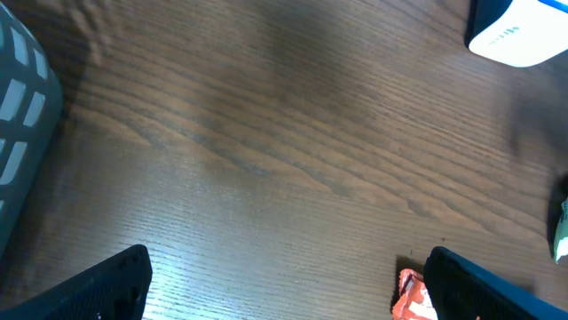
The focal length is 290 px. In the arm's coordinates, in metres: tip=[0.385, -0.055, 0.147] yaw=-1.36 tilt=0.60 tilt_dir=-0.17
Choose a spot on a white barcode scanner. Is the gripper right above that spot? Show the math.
White barcode scanner: at (517, 36)
Where the gripper would land: (240, 215)
Error right in the picture ~ 0.257 m
Error up in the picture ~ 0.174 m
Picture right, in the arm's axes = (cos(yaw), sin(yaw)) = (cos(-1.36), sin(-1.36)) = (0.209, -0.978)
Picture up, in the arm's axes = (-sin(yaw), cos(yaw)) = (0.978, 0.209)
Move = error right * picture right + error up * picture up = 0.257 * (0.209, -0.978) + 0.174 * (0.978, 0.209) = (0.224, -0.215) m
Target = tip + move = (0.385, -0.055) + (0.224, -0.215) = (0.609, -0.270) m
Length of the move = sqrt(0.224**2 + (-0.215)**2) = 0.310 m
Lined up (within 0.02 m)? 0.310 >= 0.02, so no
